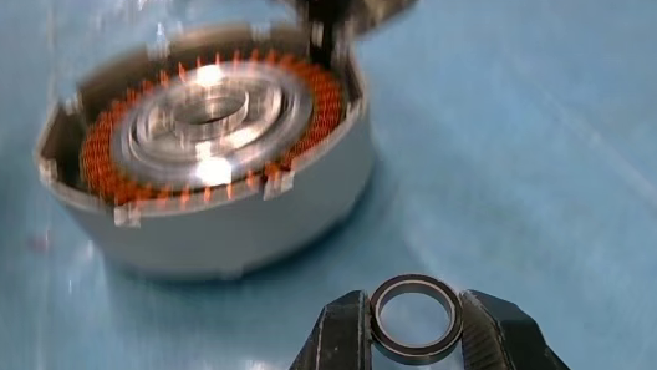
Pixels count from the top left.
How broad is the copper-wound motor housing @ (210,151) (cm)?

8.9 centimetres.

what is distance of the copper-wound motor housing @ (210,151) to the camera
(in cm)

13.6 centimetres.

